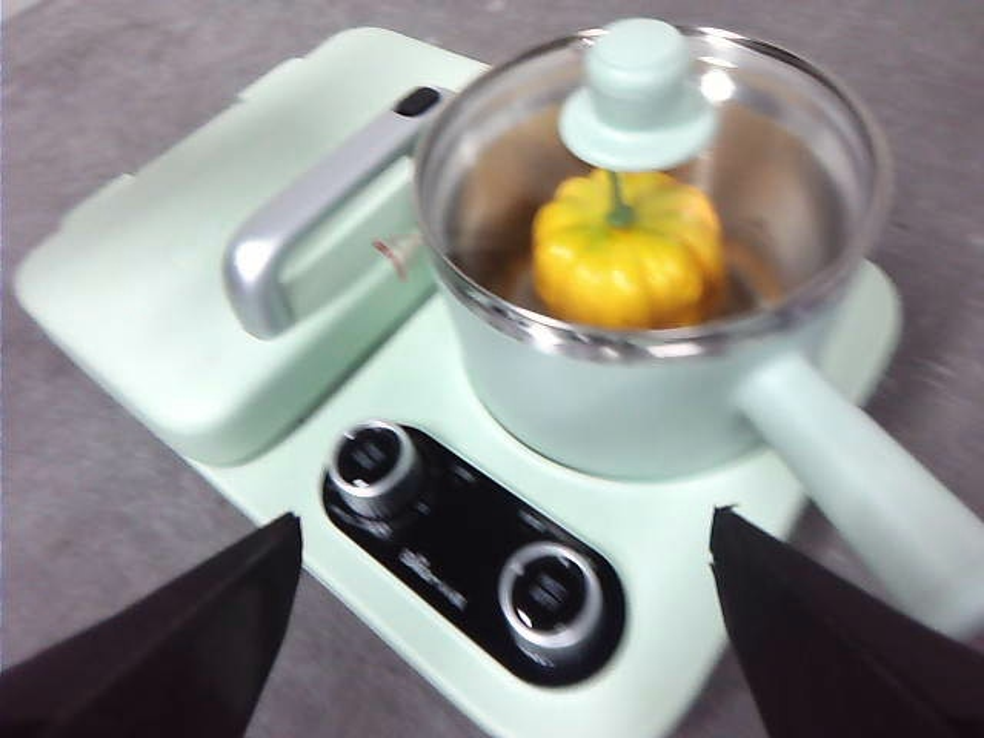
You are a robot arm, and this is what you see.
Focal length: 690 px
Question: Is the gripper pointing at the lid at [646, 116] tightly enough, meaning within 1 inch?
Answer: No.

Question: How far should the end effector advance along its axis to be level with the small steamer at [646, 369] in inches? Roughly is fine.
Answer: 3 inches.

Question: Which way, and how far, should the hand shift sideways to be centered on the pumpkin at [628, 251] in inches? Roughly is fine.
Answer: Right 2 inches.

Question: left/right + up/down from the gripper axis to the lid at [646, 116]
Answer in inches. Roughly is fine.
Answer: Right 2 inches, up 3 inches.

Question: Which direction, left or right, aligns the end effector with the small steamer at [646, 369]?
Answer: Right.

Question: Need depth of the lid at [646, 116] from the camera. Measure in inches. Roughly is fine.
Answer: 8 inches.

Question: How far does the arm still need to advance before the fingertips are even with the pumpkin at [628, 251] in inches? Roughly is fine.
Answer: 6 inches.

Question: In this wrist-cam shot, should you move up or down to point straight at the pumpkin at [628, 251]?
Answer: Up.

